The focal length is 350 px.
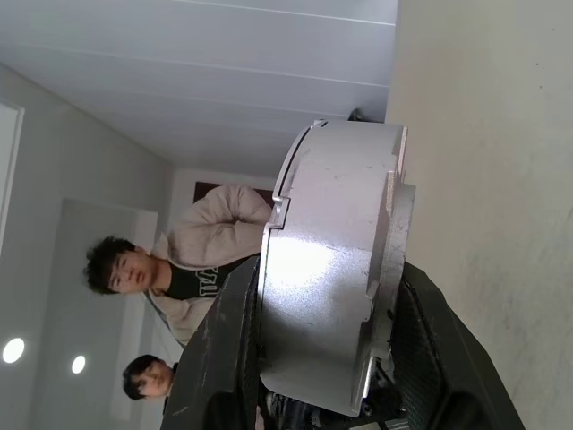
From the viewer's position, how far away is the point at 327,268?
76 mm

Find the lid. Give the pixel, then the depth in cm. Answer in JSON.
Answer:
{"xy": [394, 233], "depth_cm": 8.2}

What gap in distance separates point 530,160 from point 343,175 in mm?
229

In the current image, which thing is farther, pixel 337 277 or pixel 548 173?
pixel 548 173

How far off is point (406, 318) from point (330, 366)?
2.0 cm

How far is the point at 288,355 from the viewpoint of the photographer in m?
0.081

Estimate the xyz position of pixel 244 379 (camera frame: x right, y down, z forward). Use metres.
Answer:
(-0.007, 0.030, 0.064)

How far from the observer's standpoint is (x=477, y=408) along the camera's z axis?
2.30 inches

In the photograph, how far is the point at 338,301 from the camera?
2.96 inches

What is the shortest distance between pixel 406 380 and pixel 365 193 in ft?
0.137

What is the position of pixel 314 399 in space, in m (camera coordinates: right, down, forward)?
(0.008, 0.045, 0.084)

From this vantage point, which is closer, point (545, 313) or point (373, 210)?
point (373, 210)

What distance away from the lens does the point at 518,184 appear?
256 millimetres

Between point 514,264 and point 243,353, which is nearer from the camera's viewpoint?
point 243,353

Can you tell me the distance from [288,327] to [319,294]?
1.1 centimetres

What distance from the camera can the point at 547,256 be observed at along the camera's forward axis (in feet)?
0.725

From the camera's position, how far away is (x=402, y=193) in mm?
88

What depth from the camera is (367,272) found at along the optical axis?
0.073 metres
